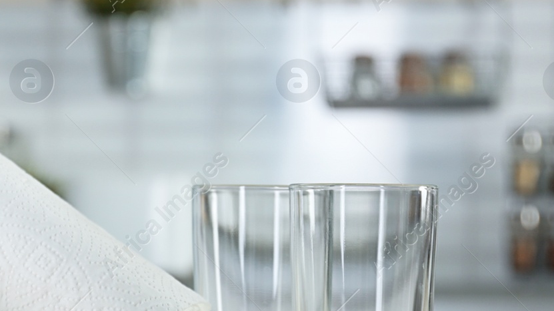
From the lens, the hanging planter is about 2.32m away.
The longest visible dimension of the kitchen shelf located at (421, 102) is 0.24m.
The camera sees the kitchen shelf located at (421, 102) at a depth of 2.27m.
The span of the spice jar located at (528, 164) from edge to edge is 0.04m.
The longest visible dimension of the spice jar located at (528, 164) is 0.10m.
